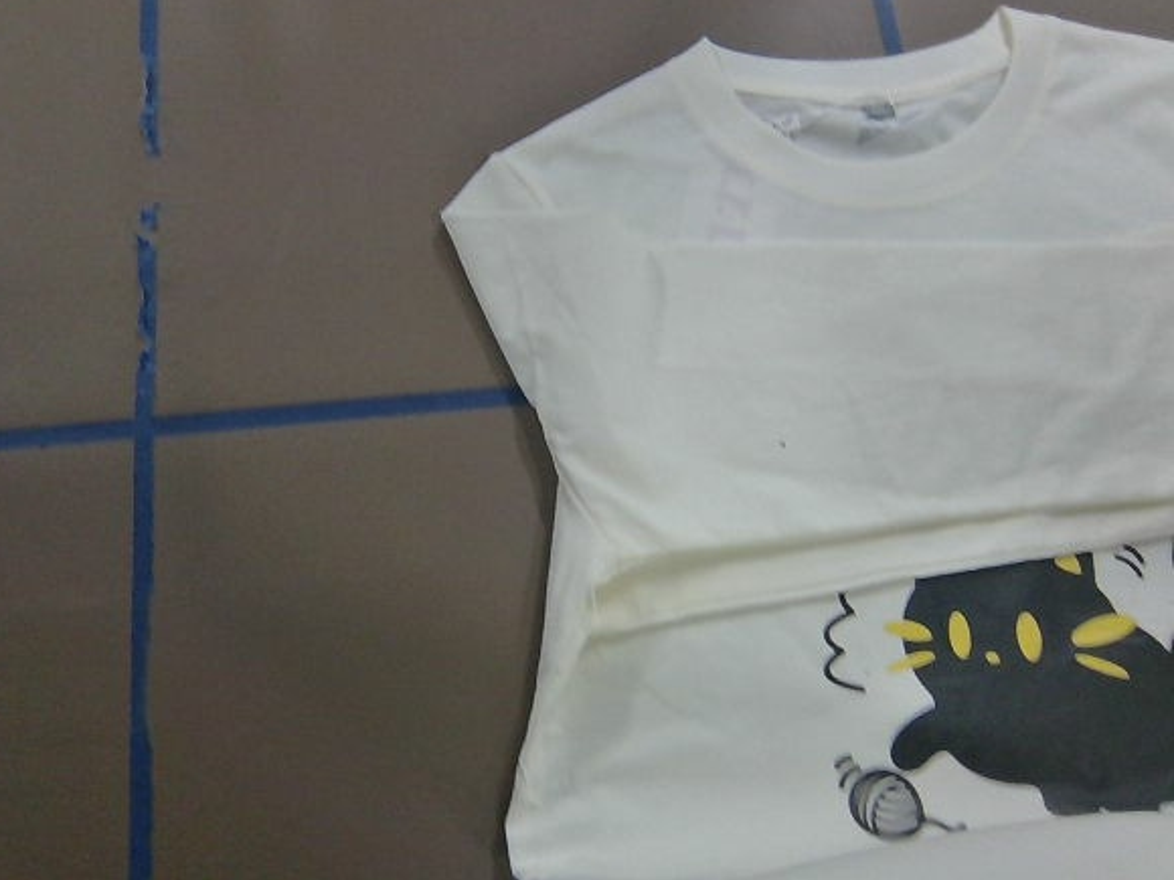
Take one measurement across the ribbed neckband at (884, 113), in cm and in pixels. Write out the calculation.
Real size ≈ 17.9 cm
Edges: (709, 132), (1041, 97)
Apparent size = √((1041 - 709)² + (132 - 97)²) = 334 px
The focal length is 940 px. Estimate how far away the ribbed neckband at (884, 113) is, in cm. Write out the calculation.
Depth = focal length × real size / apparent size = 940 × 17.9 / 334 = 50.4 cm
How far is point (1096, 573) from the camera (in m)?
0.427
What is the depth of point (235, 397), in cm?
45.3
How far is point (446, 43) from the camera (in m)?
0.506
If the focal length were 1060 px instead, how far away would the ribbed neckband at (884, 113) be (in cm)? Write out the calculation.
Depth = focal length × real size / apparent size = 1060 × 17.9 / 334 = 56.8 cm
